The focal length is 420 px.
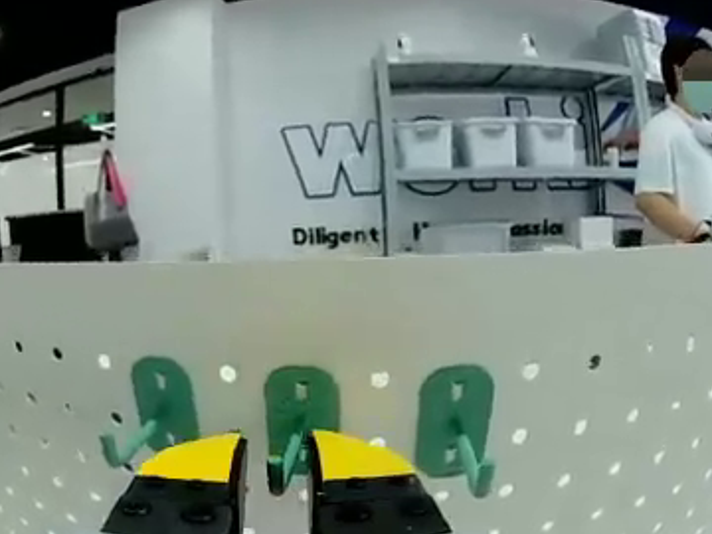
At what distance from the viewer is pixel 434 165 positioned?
199.9cm

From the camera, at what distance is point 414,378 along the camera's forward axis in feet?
0.430

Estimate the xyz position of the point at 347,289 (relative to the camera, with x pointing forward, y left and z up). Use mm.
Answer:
(127, 3, -7)

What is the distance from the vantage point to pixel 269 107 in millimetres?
2457

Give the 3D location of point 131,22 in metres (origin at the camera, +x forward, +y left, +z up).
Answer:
(2.127, 1.423, 1.631)

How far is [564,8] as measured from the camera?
7.609 ft

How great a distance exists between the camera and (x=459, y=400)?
13.2 centimetres

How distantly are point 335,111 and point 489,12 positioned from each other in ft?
4.262

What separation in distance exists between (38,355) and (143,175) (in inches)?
98.47

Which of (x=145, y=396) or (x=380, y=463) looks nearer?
(x=380, y=463)

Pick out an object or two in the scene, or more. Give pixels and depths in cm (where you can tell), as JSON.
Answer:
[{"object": "shelf", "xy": [491, 175], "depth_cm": 195.7}, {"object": "pegboard", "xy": [625, 404]}, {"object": "person", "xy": [683, 157]}]

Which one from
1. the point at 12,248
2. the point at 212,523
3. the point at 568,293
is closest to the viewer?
the point at 212,523

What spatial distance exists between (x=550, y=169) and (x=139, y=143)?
2.351 m

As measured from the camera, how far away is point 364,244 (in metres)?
2.576

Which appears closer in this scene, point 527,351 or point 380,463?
point 380,463

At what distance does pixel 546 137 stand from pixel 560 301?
207.5cm

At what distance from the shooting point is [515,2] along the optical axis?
7.638ft

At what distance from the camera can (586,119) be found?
2.411m
